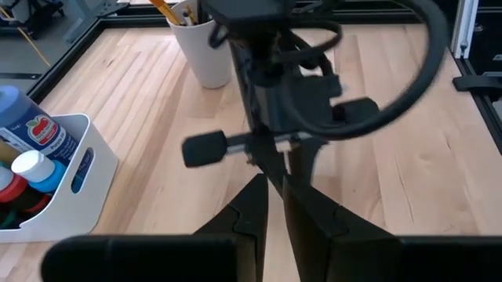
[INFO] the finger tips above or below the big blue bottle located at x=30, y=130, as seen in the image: below
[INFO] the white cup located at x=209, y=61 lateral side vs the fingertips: left
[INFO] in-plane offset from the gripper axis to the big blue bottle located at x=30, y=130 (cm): left 24.7 and down 2.3
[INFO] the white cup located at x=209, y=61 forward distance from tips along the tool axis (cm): 32.2
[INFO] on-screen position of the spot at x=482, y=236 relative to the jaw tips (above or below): below
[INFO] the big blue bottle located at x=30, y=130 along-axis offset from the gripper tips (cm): 15.8
